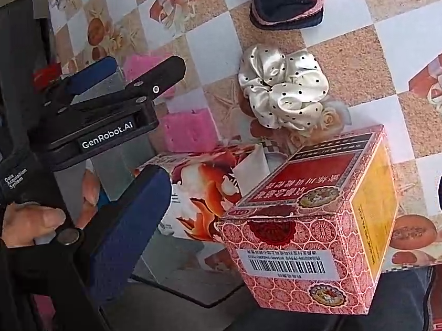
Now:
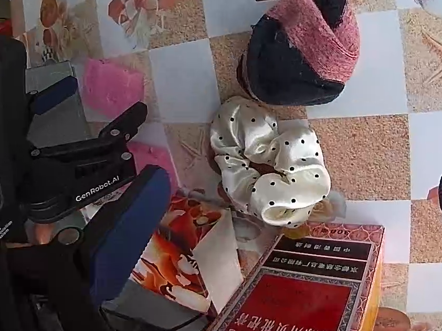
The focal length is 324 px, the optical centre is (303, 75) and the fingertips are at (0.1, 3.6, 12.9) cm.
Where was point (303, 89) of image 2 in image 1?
[291, 9]
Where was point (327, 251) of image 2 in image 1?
[337, 143]
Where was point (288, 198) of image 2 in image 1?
[296, 90]
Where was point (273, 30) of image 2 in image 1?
out of view
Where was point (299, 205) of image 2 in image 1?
[306, 98]
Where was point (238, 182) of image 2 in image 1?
[262, 100]
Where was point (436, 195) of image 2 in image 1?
[415, 86]
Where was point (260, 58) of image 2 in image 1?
out of view
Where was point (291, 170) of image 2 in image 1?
[296, 75]
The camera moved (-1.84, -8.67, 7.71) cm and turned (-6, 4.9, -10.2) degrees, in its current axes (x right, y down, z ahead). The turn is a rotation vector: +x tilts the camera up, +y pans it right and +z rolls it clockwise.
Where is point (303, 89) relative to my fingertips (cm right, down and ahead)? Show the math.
In image 1: (291, 9)
Lens distortion: small
Corrected for the turn = (291, 9) rotated by (6, -4.9, 10.2) degrees = (278, -31)
Disparity in y = -31 - 89 = -120 px
Pixels from centre = -31 - 75 = -106 px
Depth = (focal length × move down - pixels from centre × move ahead) / disparity = (324 × (-8.67) - (-106) × 7.71) / (-120) = (-2809.08 - (-817.26)) / (-120) = -1991.82 / (-120) = 16.6 cm
Right of the camera = (x - centre x) × depth / focal length = (303 - 303) × 16.6 / 324 = 0.0 cm
Down from the camera = (y - centre y) × depth / focal length = (89 - 75) × 16.6 / 324 = 0.7 cm
Offset = (right, down, depth) - fingertips = (0.0, 0.7, 16.6) - (0.1, 3.6, 12.9) = (-0.1, -2.9, 3.7) cm
Would the fingertips close on that exact spot? no
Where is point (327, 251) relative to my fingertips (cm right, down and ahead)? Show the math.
In image 1: (337, 143)
Lens distortion: too large to triangulate
Estimated depth ≈ 19.4 cm
Right of the camera ≈ 1.6 cm
Down from the camera ≈ 11.8 cm
Offset = (right, down, depth) - fingertips = (1.6, 11.8, 19.4) - (0.1, 3.6, 12.9) = (1.5, 8.2, 6.5) cm
Would the fingertips close on that exact spot? no
